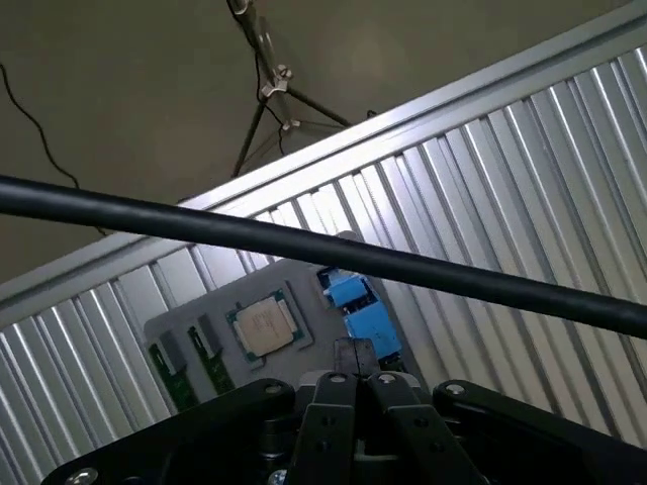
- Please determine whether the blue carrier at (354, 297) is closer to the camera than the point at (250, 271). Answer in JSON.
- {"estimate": true}
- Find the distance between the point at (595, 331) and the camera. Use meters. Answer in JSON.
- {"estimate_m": 0.349}
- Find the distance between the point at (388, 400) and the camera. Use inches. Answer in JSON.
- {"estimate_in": 3.9}
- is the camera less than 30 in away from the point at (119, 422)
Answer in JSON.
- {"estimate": true}
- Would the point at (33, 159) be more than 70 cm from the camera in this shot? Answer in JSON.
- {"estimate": true}
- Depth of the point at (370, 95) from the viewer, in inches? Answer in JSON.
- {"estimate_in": 48.4}
